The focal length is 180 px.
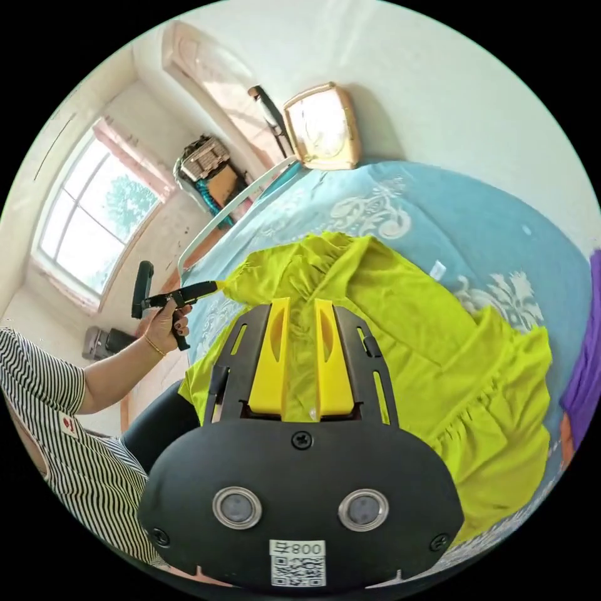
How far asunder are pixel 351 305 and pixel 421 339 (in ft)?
0.502

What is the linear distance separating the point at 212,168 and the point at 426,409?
2.871m

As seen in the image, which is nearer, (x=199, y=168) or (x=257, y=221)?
(x=257, y=221)

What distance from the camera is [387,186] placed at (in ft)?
1.634

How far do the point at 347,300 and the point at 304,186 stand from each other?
2.394 ft

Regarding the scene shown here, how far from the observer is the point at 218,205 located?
2.322 metres

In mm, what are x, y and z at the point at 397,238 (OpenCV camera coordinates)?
(248, -170, 396)

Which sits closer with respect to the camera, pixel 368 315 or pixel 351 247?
pixel 368 315

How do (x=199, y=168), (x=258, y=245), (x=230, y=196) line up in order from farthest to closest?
(x=230, y=196), (x=199, y=168), (x=258, y=245)

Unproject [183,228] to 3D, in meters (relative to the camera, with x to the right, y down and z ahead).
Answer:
(-2.289, -1.463, 2.748)

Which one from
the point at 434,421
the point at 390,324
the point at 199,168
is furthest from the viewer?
the point at 199,168

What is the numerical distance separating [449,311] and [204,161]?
9.134ft

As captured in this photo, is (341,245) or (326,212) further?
(326,212)

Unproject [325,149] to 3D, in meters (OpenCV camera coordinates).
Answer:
(0.124, -0.816, 0.709)

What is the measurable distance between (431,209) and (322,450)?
584mm

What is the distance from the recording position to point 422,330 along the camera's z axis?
27.6cm

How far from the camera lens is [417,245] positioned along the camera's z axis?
1.179 ft

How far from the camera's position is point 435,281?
0.960ft

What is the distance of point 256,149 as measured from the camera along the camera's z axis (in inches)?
61.21

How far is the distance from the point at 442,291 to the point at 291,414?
15.29 inches

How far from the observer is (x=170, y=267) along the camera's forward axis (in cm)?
300.2

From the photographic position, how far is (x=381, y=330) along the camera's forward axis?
31.5cm

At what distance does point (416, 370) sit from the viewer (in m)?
0.253
